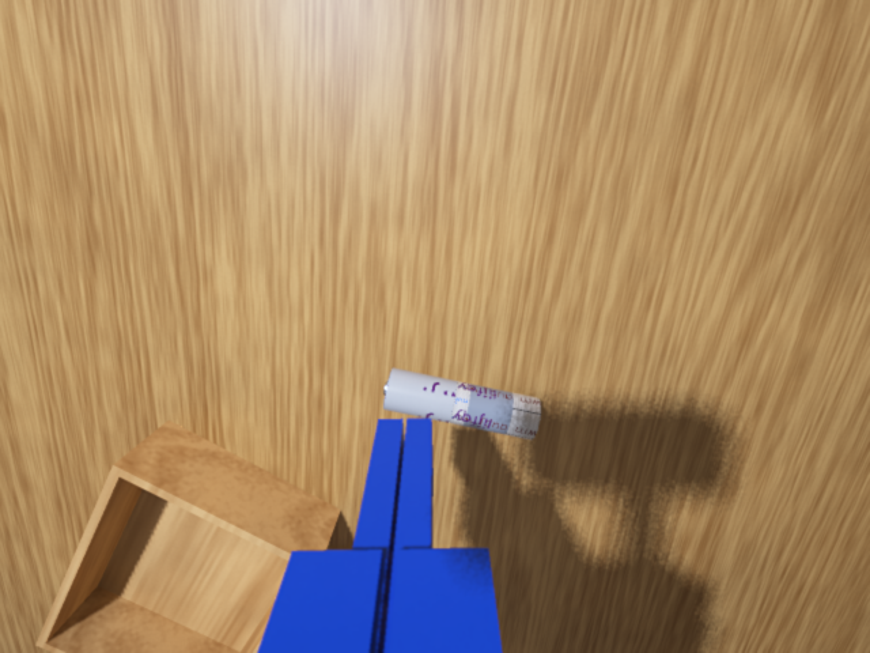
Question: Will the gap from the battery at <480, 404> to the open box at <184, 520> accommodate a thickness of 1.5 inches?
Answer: yes

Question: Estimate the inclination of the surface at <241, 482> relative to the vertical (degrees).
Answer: 0°

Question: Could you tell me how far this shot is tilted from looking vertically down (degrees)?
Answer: 18°

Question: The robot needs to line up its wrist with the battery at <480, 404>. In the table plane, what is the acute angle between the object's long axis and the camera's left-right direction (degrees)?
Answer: 12°

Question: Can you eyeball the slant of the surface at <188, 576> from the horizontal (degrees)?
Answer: 0°

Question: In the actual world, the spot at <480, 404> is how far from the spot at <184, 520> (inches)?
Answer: 6.5 inches

